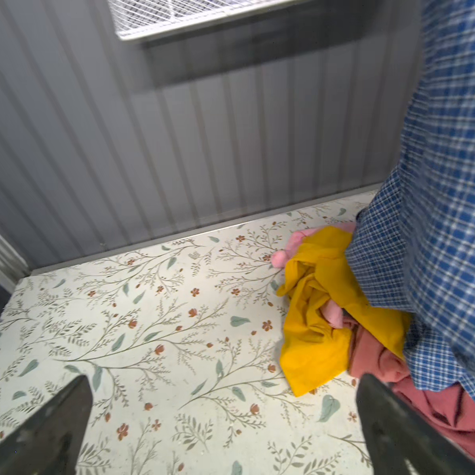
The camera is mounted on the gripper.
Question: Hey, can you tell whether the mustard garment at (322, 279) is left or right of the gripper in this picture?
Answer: right

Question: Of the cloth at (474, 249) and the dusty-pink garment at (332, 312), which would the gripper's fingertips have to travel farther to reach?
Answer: dusty-pink garment

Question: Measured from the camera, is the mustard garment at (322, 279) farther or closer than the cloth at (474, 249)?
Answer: farther

